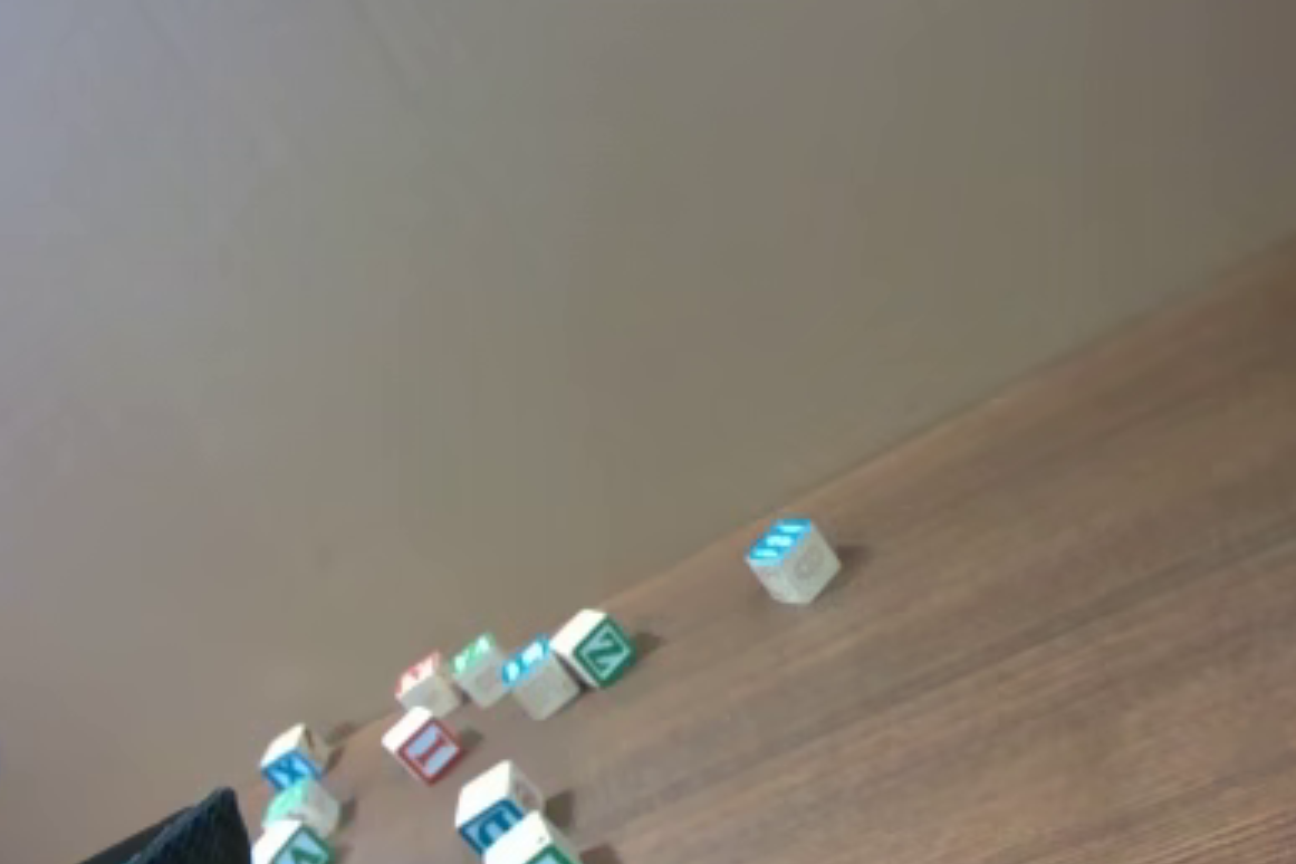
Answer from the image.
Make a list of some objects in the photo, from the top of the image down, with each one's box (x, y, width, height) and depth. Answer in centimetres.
1. white toy block: [747, 516, 94, 90], 53.7 cm
2. white toy block: [549, 609, 87, 78], 59.6 cm
3. white toy block: [452, 633, 54, 74], 65.4 cm
4. white toy block: [502, 636, 81, 84], 59.8 cm
5. white toy block: [395, 653, 70, 64], 67.6 cm
6. white toy block: [382, 710, 80, 74], 61.9 cm
7. white toy block: [261, 723, 67, 67], 71.9 cm
8. white toy block: [455, 760, 88, 94], 49.5 cm
9. white toy block: [261, 780, 81, 61], 63.8 cm

